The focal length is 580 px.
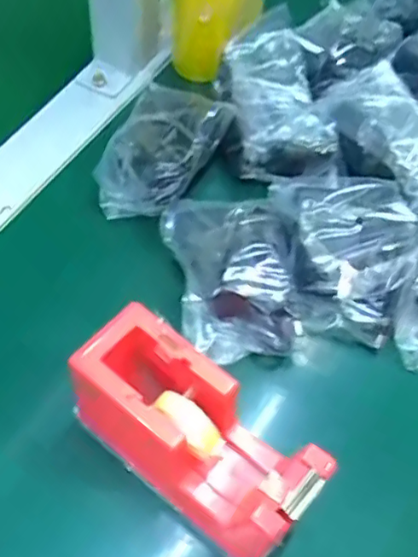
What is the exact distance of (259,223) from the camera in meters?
0.38

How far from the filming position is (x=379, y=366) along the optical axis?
380 mm

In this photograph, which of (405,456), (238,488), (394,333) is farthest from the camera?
(405,456)

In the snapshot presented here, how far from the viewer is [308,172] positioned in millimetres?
432

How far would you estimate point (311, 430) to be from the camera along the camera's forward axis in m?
0.43

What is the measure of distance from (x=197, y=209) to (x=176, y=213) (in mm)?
15

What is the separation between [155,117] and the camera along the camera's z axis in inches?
16.89

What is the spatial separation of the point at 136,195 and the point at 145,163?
0.071 ft

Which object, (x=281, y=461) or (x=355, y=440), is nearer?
(x=281, y=461)

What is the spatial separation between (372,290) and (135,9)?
27.6 centimetres

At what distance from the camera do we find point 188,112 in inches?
16.87

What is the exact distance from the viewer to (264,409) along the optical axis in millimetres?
435

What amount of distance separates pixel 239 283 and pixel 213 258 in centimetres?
2.4

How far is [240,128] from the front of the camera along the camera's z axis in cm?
43.7

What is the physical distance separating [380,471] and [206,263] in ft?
0.67

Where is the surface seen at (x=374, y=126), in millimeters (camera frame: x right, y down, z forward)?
(115, -103, 447)

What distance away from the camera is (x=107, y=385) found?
0.868 ft

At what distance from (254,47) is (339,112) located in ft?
0.27

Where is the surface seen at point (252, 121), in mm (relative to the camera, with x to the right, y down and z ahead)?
(29, -107, 439)

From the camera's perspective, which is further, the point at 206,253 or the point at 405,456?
the point at 405,456

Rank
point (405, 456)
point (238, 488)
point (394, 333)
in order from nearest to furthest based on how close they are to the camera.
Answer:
point (238, 488), point (394, 333), point (405, 456)

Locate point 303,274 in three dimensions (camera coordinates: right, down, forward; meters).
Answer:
(0.059, -0.001, 0.382)

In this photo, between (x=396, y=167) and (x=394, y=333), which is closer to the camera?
(x=394, y=333)
